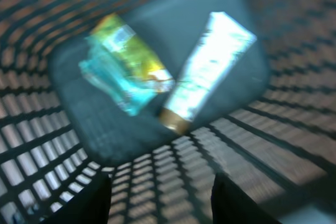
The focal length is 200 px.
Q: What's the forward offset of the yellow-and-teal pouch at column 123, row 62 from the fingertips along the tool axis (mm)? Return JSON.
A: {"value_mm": 229}
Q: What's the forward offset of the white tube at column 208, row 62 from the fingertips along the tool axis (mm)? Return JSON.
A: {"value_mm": 262}
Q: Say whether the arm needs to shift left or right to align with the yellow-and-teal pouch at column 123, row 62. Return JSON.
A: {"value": "left"}
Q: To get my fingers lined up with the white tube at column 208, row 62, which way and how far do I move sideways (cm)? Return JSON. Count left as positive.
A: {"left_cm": -8.2}
